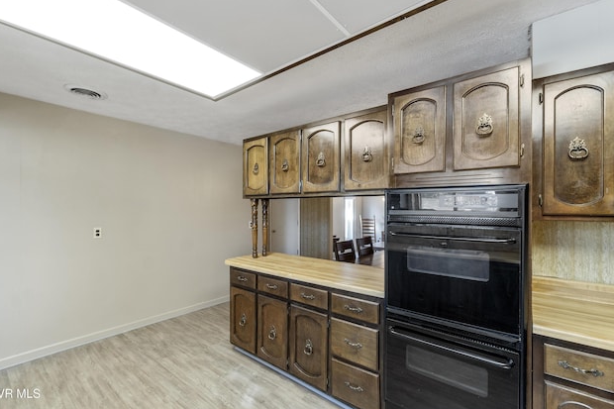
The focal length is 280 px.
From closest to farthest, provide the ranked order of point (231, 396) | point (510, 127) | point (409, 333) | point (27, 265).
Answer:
point (510, 127) → point (409, 333) → point (231, 396) → point (27, 265)

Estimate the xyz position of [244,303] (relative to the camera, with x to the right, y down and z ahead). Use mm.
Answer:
(-618, 975, 2766)

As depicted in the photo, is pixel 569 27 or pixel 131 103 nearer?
pixel 569 27

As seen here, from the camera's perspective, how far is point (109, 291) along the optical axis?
3.23 metres

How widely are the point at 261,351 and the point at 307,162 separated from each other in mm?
1778

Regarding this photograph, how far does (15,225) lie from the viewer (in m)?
2.60

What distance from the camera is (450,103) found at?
1.56 m

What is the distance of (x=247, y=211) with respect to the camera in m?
4.72

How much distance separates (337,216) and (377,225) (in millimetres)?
1750

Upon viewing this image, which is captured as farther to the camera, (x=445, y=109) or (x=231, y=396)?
(x=231, y=396)

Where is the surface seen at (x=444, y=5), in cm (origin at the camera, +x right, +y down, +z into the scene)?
(69, -100, 141)

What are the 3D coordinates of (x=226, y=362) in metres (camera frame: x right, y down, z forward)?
(-0.77, 1.51, 2.69)

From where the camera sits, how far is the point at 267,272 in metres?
2.51

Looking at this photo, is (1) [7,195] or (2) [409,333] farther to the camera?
(1) [7,195]

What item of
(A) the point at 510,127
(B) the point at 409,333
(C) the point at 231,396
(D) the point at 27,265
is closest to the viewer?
(A) the point at 510,127

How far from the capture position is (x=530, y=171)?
4.43ft

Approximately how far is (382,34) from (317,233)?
4.11 metres

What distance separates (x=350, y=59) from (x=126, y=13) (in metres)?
1.34

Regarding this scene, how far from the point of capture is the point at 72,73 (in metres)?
2.11

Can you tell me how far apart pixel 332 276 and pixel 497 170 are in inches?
52.5

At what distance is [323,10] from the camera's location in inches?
55.3

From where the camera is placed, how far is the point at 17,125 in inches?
102

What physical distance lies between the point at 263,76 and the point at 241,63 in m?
0.24
